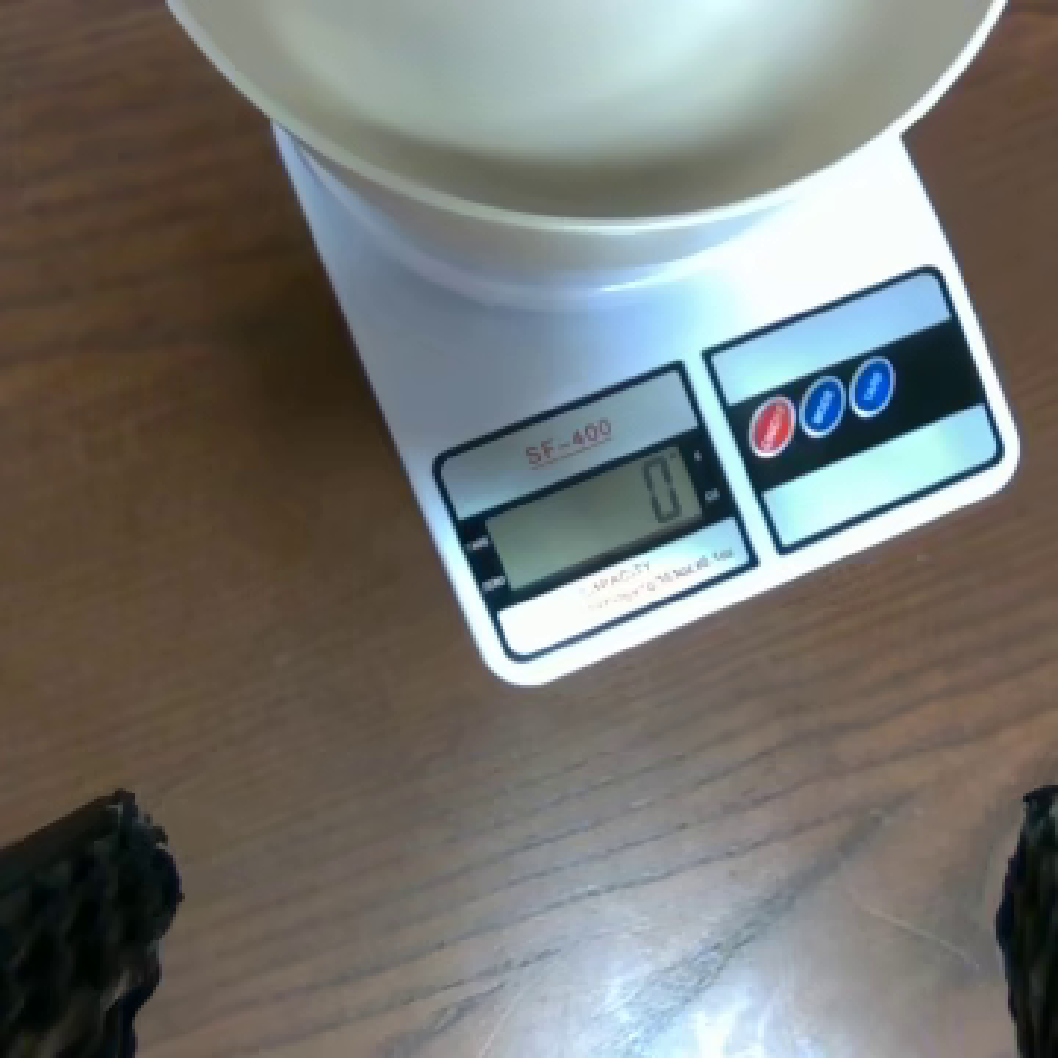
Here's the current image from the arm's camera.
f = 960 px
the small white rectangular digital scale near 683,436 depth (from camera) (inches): 9.5
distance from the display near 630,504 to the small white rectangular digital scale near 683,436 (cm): 2.2
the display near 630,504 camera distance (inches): 9.4
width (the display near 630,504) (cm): 1.9
